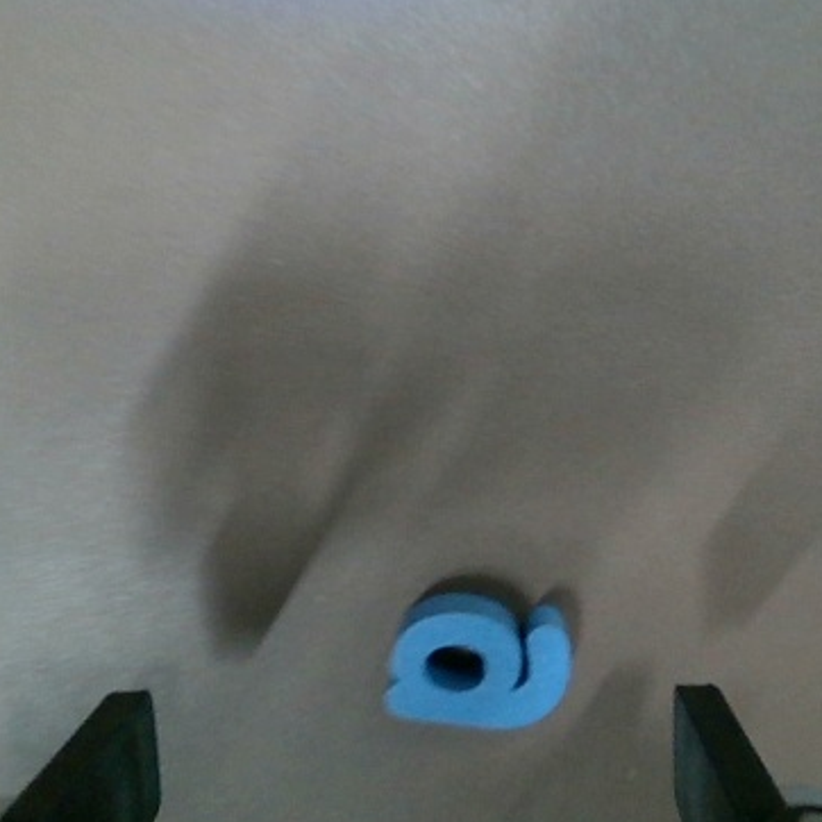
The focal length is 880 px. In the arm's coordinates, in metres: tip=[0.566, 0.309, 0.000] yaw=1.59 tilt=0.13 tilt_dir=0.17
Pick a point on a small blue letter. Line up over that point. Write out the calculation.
Small blue letter: at (480, 657)
Going straight down, the gripper lands at: (417, 700)
Offset right in the image ≈ 0.011 m
Offset up in the image ≈ 0.006 m
Image right, in the arm's axes = (cos(yaw), sin(yaw)) = (cos(1.59), sin(1.59)) = (-0.019, 1.000)
Image up, in the arm's axes = (-sin(yaw), cos(yaw)) = (-1.000, -0.019)
Move = offset right × image right + offset up × image up = 0.011 × (-0.019, 1.000) + 0.006 × (-1.000, -0.019) = (-0.006, 0.011) m
Goal = tip + move = (0.566, 0.309) + (-0.006, 0.011) = (0.560, 0.320) m
Length of the move = √((-0.006)² + 0.011²) = 0.013 m
Lined up before moving (within 0.02 m)? 0.013 < 0.02, so yes
